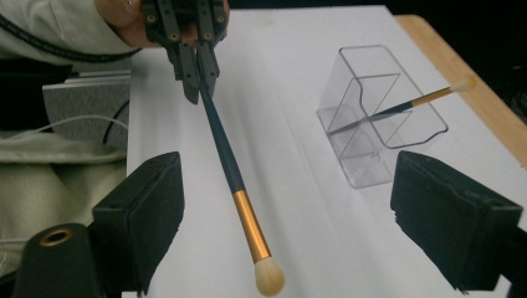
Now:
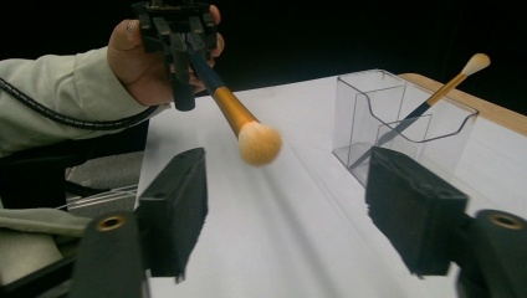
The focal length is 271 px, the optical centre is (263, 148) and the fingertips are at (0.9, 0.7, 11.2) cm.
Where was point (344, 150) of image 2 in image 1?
[329, 113]
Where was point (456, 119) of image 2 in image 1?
[428, 128]
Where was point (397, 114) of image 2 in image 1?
[380, 101]
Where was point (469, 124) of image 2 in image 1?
[435, 139]
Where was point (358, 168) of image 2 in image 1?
[337, 135]
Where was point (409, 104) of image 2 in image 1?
[394, 95]
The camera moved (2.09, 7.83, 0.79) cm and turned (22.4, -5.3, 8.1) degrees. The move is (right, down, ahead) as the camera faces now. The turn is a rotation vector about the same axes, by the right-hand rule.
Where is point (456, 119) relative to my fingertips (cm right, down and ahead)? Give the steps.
In image 1: (428, 128)
Lens distortion: small
Corrected for the turn = (428, 128) rotated by (-22.4, 5.3, -8.1) degrees = (474, 211)
Disparity in y = 211 − 119 = 92 px
Pixels from centre = 211 − 148 = 63 px
Depth = (focal length × move down − pixels from centre × move ahead) / disparity = (271 × 7.83 − 63 × 0.79) / 92 = (2121.93 − 49.77) / 92 = 2072.16 / 92 = 22.5 cm
Right of the camera ≈ 16.3 cm
Down from the camera ≈ -2.4 cm
From the fingertips = (right, down, depth) − fingertips = (16.3, -2.4, 22.5) − (0.9, 0.7, 11.2) = (15.4, -3.1, 11.3) cm
Between the fingers? no
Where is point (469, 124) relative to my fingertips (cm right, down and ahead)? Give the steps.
In image 1: (435, 139)
Lens distortion: small
Corrected for the turn = (435, 139) rotated by (-22.4, 5.3, -8.1) degrees = (487, 222)
Disparity in y = 222 − 124 = 98 px
Pixels from centre = 222 − 148 = 74 px
Depth = (focal length × move down − pixels from centre × move ahead) / disparity = (271 × 7.83 − 74 × 0.79) / 98 = (2121.93 − 58.46) / 98 = 2063.47 / 98 = 21.1 cm
Right of the camera ≈ 16.3 cm
Down from the camera ≈ -1.9 cm
From the fingertips = (right, down, depth) − fingertips = (16.3, -1.9, 21.1) − (0.9, 0.7, 11.2) = (15.4, -2.6, 9.9) cm
Between the fingers? no
